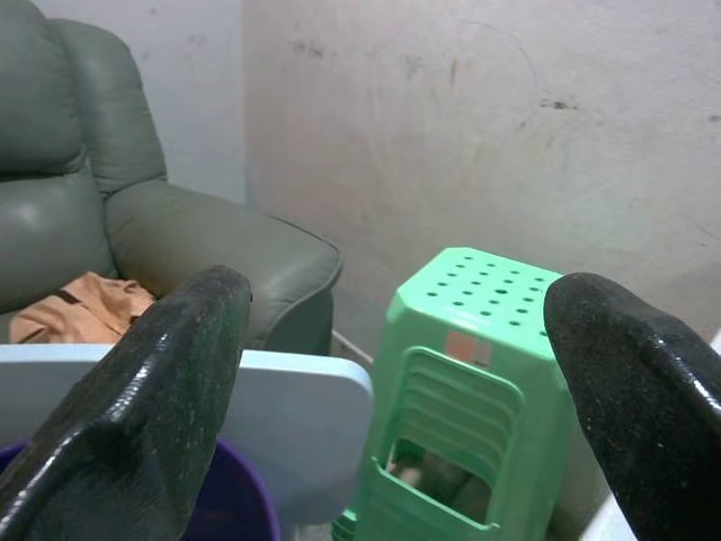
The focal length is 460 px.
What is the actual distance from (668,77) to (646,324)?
744 millimetres

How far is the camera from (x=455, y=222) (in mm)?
941

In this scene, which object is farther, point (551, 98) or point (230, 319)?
point (551, 98)

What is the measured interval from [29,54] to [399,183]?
29.65 inches

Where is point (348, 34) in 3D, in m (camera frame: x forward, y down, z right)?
(1.032, -0.519, -0.026)

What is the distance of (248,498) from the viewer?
1.167ft

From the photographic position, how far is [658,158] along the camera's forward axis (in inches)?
26.48

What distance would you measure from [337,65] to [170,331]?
1.123 m

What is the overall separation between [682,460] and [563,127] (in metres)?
0.794

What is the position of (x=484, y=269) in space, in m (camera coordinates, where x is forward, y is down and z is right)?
(0.729, 0.009, 0.199)

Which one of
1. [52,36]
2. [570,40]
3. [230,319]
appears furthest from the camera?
[52,36]

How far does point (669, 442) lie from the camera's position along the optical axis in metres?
0.063

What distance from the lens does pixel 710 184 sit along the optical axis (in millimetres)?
637

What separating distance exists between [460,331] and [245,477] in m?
0.328

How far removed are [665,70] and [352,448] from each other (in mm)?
661

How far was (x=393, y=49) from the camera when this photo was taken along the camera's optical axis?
0.951 metres

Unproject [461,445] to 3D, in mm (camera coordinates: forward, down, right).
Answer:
(639, 255, 142)

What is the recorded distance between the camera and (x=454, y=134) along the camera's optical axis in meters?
0.895

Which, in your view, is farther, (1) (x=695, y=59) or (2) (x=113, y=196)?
(2) (x=113, y=196)

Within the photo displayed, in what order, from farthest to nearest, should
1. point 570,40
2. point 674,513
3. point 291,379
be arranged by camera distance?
point 570,40 > point 291,379 > point 674,513

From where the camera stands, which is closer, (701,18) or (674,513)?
(674,513)

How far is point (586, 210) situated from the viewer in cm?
76.1

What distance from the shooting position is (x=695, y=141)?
63.8 cm
